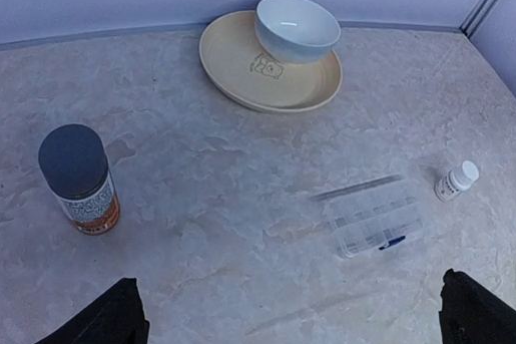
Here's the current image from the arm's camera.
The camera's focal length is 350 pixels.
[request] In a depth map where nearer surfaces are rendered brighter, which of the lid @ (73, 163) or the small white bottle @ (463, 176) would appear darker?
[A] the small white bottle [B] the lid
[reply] A
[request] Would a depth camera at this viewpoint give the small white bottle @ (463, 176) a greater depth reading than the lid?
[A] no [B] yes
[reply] B
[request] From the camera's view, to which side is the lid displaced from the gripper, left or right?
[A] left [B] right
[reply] A
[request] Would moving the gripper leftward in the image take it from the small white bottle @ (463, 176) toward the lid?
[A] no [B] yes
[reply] B
